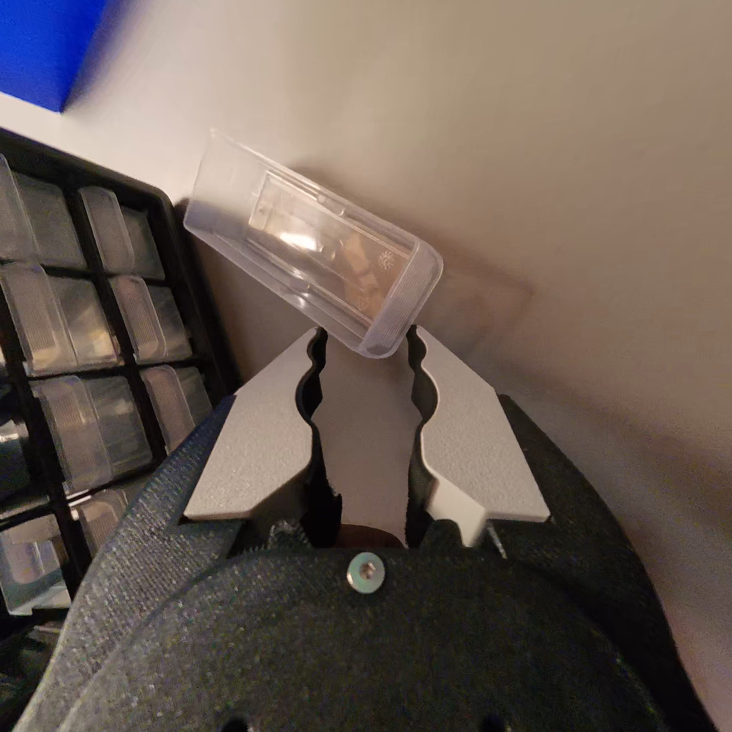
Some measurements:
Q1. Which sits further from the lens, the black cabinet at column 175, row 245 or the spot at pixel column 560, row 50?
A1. black cabinet at column 175, row 245

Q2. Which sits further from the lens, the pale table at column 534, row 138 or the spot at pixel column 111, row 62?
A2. spot at pixel column 111, row 62

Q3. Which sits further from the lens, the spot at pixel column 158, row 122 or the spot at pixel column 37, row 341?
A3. spot at pixel column 158, row 122

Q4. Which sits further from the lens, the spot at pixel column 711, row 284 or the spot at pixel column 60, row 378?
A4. spot at pixel column 60, row 378

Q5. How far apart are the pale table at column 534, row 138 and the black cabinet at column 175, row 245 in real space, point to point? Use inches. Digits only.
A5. 9.1

